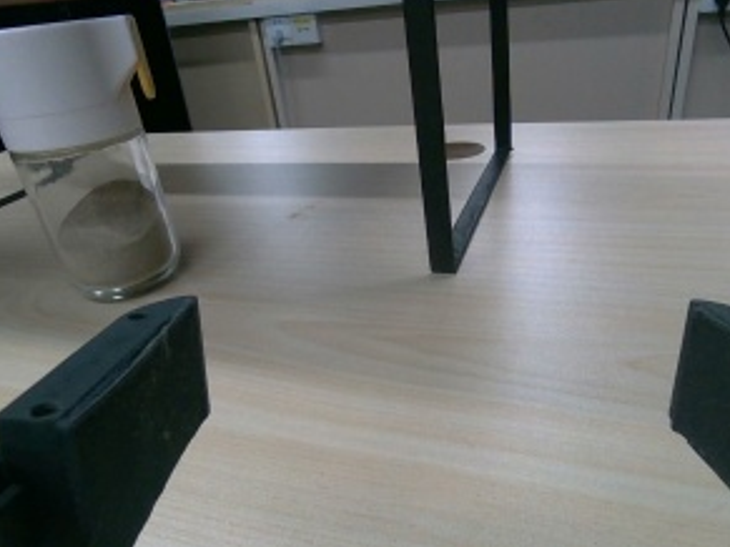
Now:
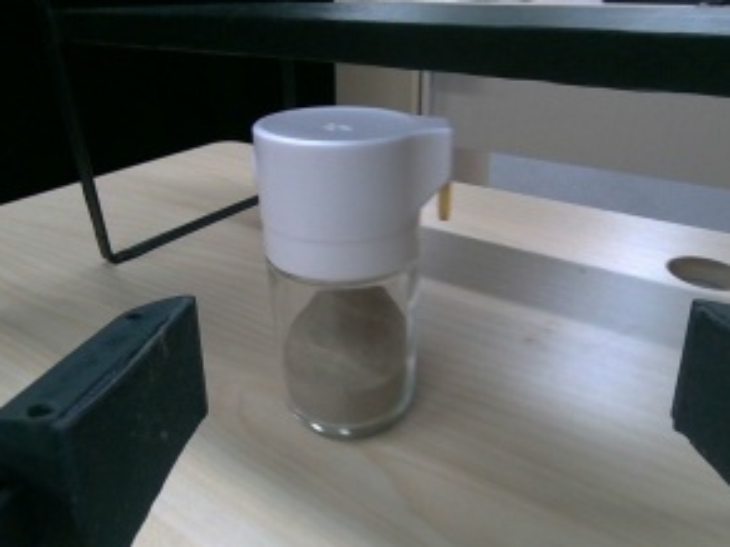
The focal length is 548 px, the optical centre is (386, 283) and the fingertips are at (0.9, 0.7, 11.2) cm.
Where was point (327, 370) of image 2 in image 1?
[90, 241]
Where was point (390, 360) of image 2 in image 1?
[142, 223]
